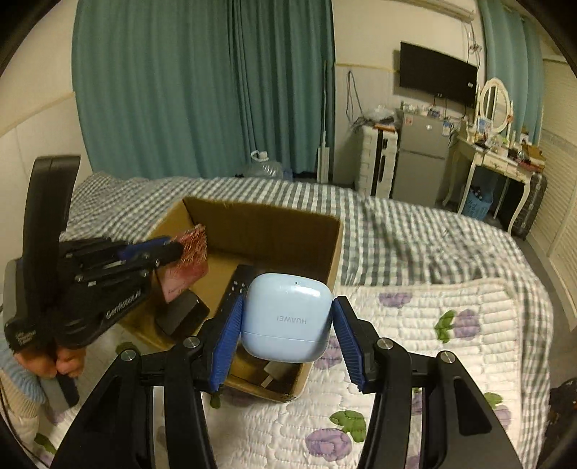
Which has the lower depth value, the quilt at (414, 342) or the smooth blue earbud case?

smooth blue earbud case

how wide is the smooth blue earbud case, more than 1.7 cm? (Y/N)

Y

